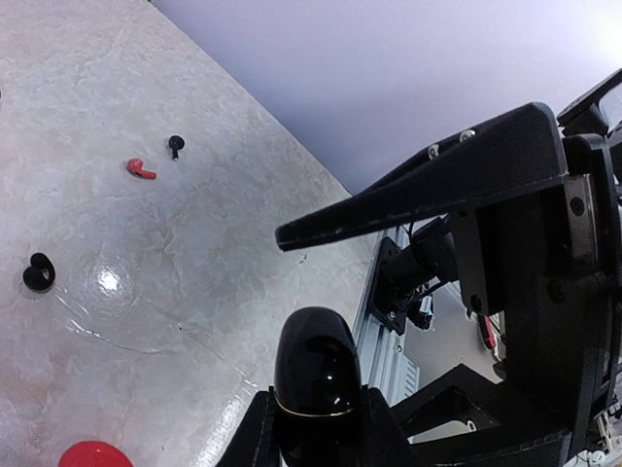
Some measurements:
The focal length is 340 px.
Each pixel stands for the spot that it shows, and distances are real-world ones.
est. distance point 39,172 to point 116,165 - 79 mm.
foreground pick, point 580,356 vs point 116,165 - Point 580,356.
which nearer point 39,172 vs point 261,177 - Point 39,172.
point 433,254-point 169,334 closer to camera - Point 169,334.
